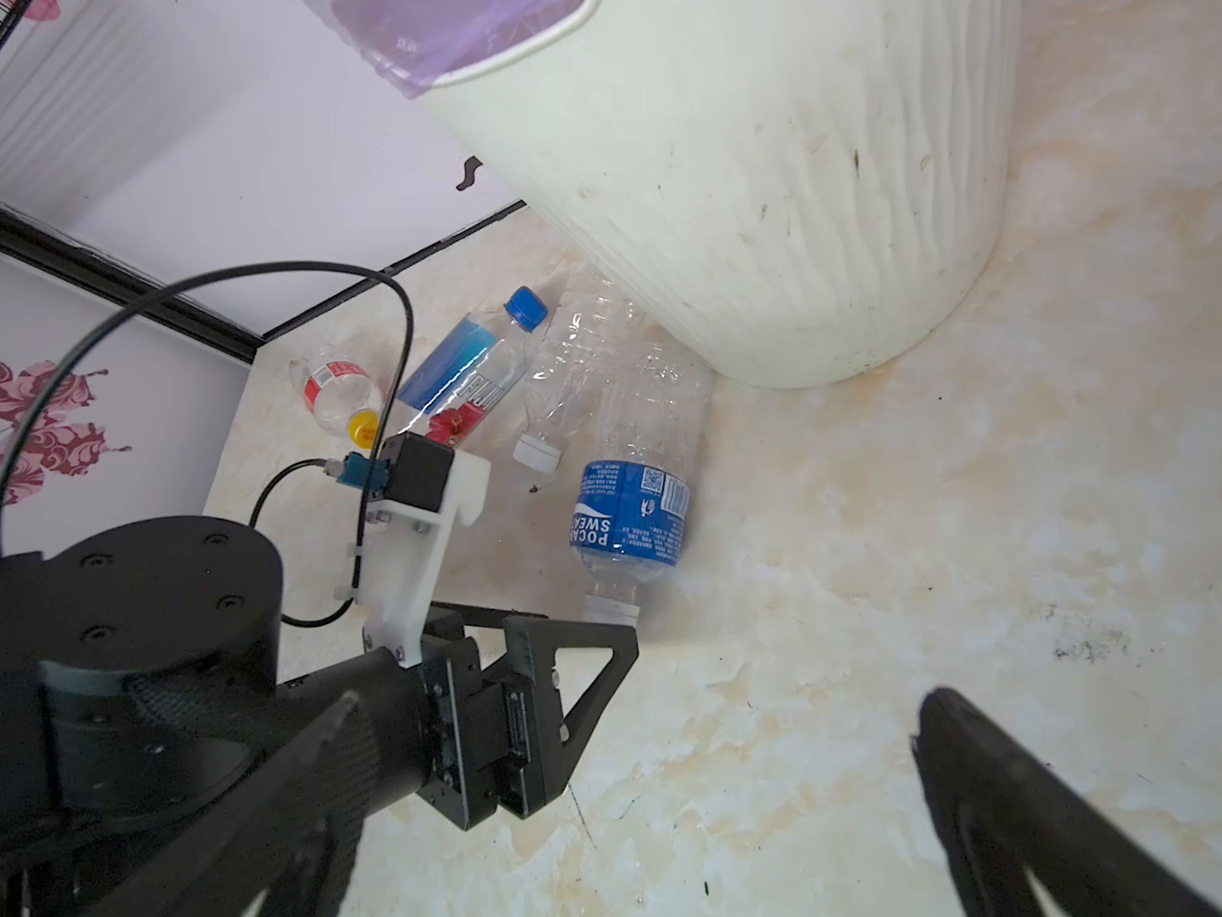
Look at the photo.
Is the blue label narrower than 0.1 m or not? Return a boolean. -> True
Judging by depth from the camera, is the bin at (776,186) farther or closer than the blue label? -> Closer
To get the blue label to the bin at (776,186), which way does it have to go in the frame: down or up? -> Up
